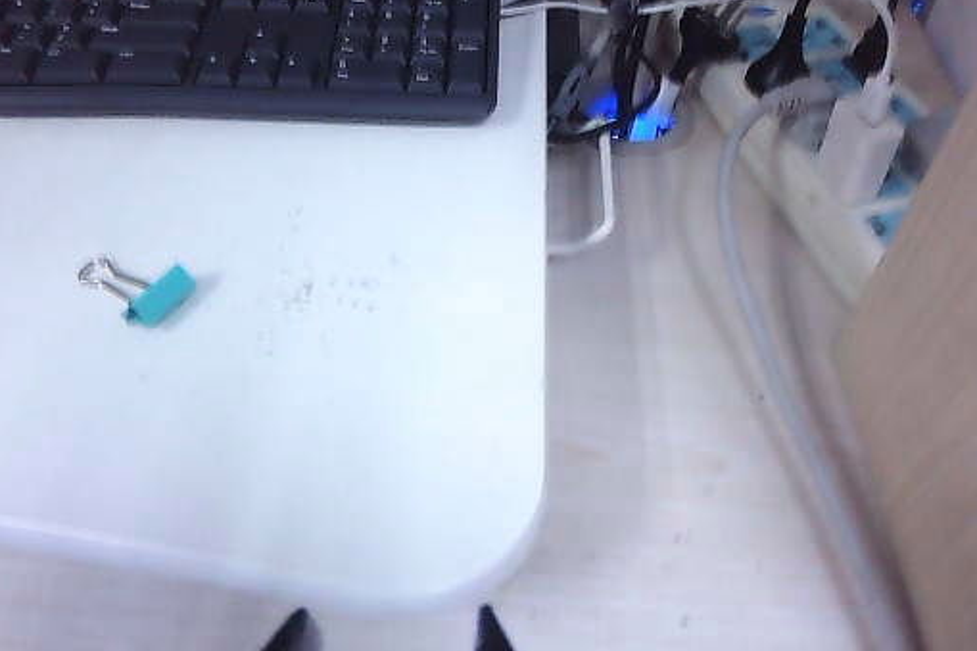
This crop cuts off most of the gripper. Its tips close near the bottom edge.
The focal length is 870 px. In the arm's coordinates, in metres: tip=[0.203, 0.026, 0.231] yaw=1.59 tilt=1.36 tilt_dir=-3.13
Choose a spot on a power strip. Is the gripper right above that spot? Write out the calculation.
Power strip: pixel (839, 237)
Spot straight below the gripper: below the image
Offset right in the image ≈ 0.178 m
Offset up in the image ≈ 0.283 m
Image right, in the arm's axes = (cos(yaw), sin(yaw)) = (cos(1.59), sin(1.59)) = (-0.019, 1.000)
Image up, in the arm's axes = (-sin(yaw), cos(yaw)) = (-1.000, -0.019)
Move = offset right × image right + offset up × image up = 0.178 × (-0.019, 1.000) + 0.283 × (-1.000, -0.019) = (-0.286, 0.173) m
Target = tip + move = (0.203, 0.026) + (-0.286, 0.173) = (-0.083, 0.199) m
Distance to move = √((-0.286)² + 0.173²) = 0.334 m
Lined up (within 0.02 m)? 0.334 ≥ 0.02, so no
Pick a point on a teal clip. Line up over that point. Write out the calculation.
Teal clip: pixel (156, 290)
Spot straight below the gripper: below the image
Offset right in the image ≈ -0.119 m
Offset up in the image ≈ 0.194 m
Image right, in the arm's axes = (cos(yaw), sin(yaw)) = (cos(1.59), sin(1.59)) = (-0.019, 1.000)
Image up, in the arm's axes = (-sin(yaw), cos(yaw)) = (-1.000, -0.019)
Move = offset right × image right + offset up × image up = -0.119 × (-0.019, 1.000) + 0.194 × (-1.000, -0.019) = (-0.192, -0.123) m
Target = tip + move = (0.203, 0.026) + (-0.192, -0.123) = (0.011, -0.097) m
Distance to move = √((-0.192)² + (-0.123)²) = 0.228 m
Lined up before moving (within 0.02 m)? 0.228 ≥ 0.02, so no
